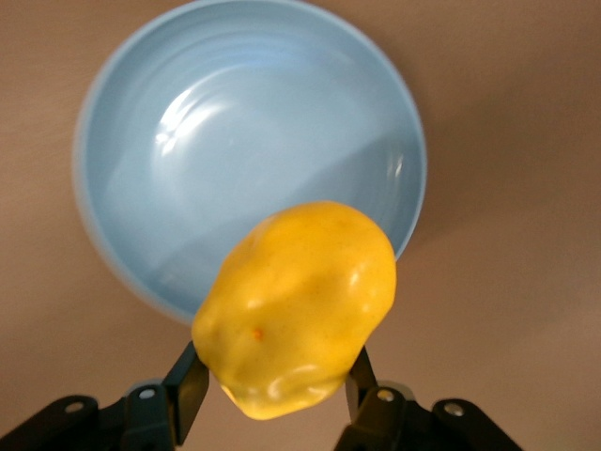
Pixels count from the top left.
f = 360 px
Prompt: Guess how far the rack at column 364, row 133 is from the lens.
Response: Not in the image.

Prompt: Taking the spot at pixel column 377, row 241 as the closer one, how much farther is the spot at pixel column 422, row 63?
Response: ~8 centimetres.

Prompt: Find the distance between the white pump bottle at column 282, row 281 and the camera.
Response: White pump bottle not found.

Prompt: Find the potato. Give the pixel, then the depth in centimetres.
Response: column 296, row 304, 13 centimetres

